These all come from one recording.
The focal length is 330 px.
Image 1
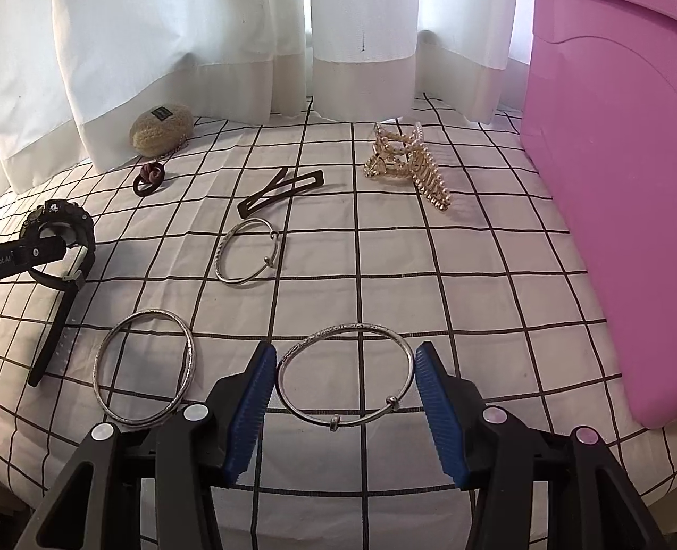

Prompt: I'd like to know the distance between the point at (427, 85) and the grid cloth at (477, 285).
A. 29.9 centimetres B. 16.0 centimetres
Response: A. 29.9 centimetres

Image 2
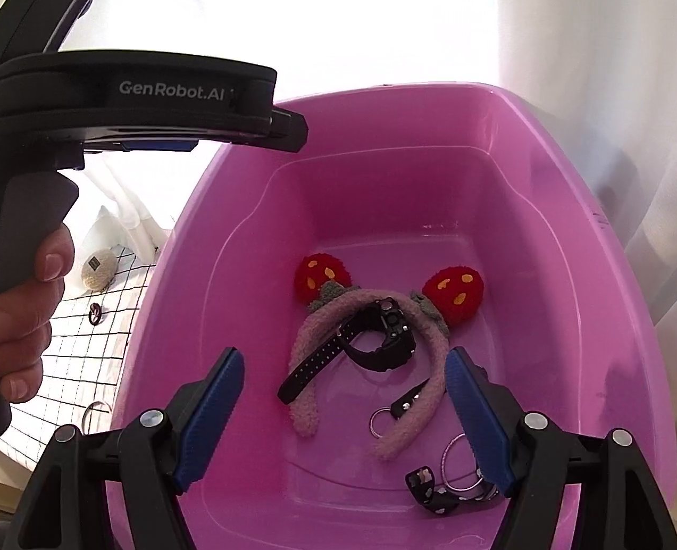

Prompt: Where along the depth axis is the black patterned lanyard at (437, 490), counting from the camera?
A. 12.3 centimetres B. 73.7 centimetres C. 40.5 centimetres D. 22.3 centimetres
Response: D. 22.3 centimetres

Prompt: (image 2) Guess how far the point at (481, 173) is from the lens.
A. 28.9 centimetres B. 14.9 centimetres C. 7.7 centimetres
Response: A. 28.9 centimetres

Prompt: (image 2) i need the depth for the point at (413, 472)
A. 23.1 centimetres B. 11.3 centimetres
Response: A. 23.1 centimetres

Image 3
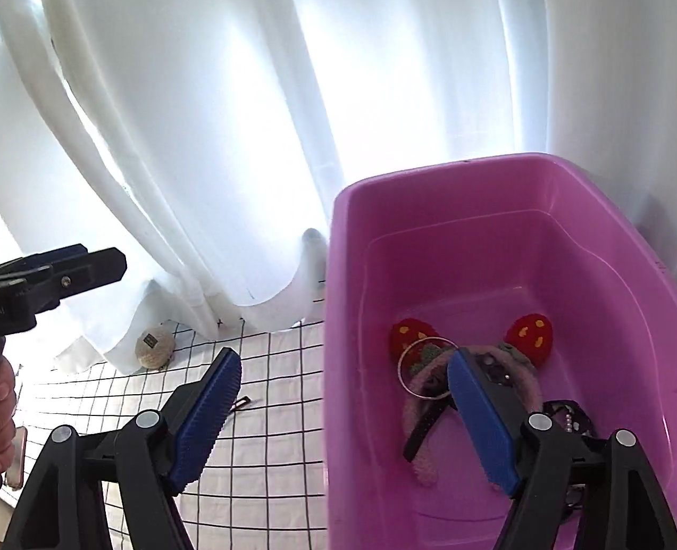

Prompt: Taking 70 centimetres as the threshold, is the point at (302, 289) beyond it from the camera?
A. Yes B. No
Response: B. No

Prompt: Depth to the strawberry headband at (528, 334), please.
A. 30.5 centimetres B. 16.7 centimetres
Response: A. 30.5 centimetres

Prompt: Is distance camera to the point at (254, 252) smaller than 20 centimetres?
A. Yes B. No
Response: B. No

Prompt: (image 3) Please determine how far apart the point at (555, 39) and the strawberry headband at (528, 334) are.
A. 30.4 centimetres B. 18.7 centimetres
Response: A. 30.4 centimetres

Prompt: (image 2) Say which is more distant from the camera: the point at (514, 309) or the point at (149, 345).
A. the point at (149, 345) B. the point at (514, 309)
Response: B. the point at (514, 309)

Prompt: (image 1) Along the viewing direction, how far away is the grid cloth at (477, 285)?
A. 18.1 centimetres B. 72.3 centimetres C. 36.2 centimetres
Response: A. 18.1 centimetres

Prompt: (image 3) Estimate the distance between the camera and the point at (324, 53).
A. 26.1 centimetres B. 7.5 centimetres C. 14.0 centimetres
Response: A. 26.1 centimetres

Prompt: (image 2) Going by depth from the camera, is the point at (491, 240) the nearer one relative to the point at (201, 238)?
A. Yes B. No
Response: B. No

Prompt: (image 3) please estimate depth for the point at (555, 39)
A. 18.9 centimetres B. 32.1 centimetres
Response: A. 18.9 centimetres

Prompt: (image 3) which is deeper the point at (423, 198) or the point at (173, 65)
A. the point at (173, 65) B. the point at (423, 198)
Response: B. the point at (423, 198)

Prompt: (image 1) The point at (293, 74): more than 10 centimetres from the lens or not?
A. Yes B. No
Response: A. Yes

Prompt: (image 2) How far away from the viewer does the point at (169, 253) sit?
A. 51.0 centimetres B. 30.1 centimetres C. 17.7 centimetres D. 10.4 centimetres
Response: C. 17.7 centimetres

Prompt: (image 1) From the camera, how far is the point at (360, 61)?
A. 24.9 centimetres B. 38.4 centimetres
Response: A. 24.9 centimetres

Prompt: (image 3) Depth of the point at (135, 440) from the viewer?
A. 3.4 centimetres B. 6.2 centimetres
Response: B. 6.2 centimetres

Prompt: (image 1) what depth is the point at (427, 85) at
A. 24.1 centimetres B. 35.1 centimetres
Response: B. 35.1 centimetres

